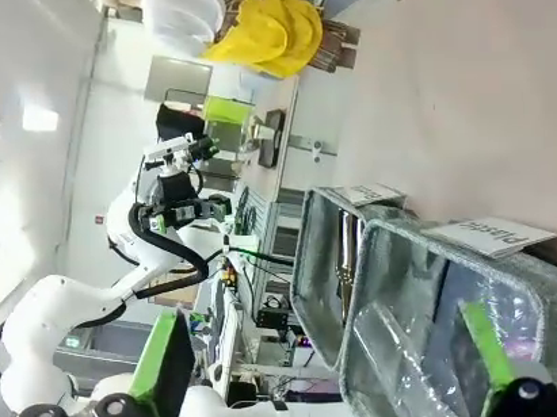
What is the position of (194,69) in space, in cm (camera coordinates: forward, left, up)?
(538.3, 96.7, 156.9)

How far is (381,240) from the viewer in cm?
53.0

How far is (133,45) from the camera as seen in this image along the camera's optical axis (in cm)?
531.6

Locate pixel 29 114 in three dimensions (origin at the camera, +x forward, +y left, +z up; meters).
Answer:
(3.854, 2.180, 0.796)

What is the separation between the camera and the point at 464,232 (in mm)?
421

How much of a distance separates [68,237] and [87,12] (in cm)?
254.0

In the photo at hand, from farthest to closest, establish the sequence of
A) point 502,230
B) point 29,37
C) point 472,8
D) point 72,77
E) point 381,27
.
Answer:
point 72,77 > point 29,37 > point 381,27 > point 472,8 > point 502,230

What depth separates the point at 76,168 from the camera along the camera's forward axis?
17.406 ft

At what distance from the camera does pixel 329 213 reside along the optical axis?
2.749 ft

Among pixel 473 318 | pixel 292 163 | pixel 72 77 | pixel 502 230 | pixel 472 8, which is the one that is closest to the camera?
pixel 473 318

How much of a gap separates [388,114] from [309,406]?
22.50 inches

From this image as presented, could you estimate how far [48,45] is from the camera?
156.68 inches

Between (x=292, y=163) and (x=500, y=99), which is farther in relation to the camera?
(x=292, y=163)

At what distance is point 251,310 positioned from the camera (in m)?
2.34

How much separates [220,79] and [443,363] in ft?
16.77

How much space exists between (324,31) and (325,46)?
86mm

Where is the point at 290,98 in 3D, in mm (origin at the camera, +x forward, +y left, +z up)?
(2231, -54, 509)

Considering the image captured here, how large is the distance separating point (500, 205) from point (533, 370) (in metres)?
0.40

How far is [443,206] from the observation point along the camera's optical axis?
22.57 inches

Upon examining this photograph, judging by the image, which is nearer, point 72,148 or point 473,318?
point 473,318

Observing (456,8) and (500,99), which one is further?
(456,8)

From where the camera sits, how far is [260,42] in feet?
7.50

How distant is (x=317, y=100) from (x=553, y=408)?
2.21m
